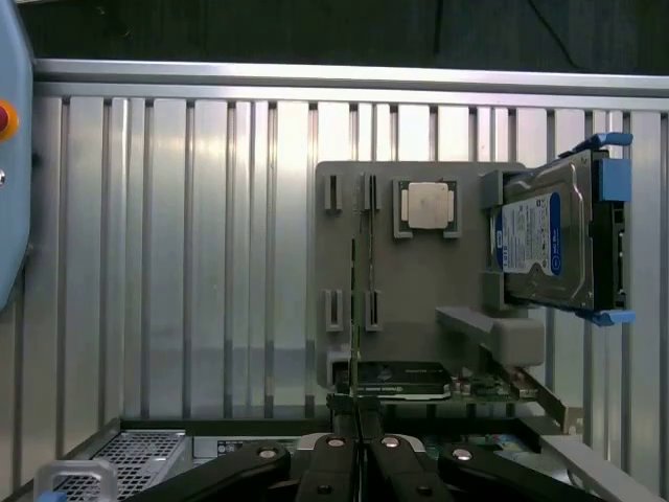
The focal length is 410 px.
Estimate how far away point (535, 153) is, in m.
0.411
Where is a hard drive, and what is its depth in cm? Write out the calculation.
Pixel: (558, 225)
Edge pixels: (556, 306), (559, 159)
Size in pixels = sqrt((559 - 556)^2 + (306 - 159)^2) = 147 px
True size ≈ 10.2 cm
Depth = focal length * true size / size in pixels = 410 * 10.2 / 147 = 28.4 cm
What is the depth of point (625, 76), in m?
0.417
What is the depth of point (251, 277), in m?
0.398
